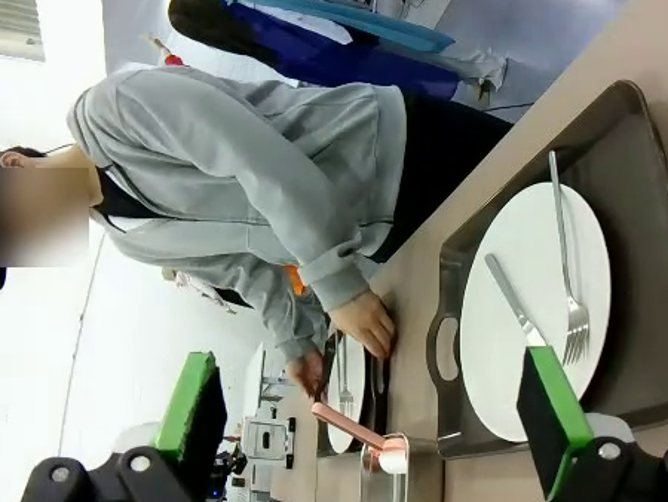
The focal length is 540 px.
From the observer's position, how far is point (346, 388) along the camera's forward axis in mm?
1115

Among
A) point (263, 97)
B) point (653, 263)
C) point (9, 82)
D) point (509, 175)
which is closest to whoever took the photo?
point (653, 263)

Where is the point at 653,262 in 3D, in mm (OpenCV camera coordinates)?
(248, 12, 369)

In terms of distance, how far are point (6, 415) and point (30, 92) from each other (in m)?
3.20

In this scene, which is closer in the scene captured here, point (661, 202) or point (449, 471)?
point (661, 202)

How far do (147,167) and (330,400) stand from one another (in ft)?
2.21

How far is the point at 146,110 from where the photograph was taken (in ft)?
2.73

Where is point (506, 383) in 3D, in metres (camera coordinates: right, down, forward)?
(0.176, 0.139, 0.526)

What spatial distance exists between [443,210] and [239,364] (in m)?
4.92

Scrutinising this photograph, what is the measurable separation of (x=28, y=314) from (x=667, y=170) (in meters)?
5.67

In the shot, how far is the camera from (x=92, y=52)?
12.160ft

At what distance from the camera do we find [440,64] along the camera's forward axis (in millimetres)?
2294

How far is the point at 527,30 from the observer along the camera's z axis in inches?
83.18

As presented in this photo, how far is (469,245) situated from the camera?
0.69 m

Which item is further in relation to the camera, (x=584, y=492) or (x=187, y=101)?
(x=187, y=101)

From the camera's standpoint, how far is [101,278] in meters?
5.30

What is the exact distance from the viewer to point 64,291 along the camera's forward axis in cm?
510.3

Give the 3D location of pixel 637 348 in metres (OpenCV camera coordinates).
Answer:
(0.234, 0.079, 0.369)

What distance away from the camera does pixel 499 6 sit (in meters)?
2.42

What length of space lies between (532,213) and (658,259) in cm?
17.9

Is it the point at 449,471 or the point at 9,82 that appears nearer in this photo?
the point at 449,471

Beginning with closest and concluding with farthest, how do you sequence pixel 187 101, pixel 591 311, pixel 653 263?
pixel 653 263, pixel 591 311, pixel 187 101

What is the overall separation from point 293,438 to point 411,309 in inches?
75.38
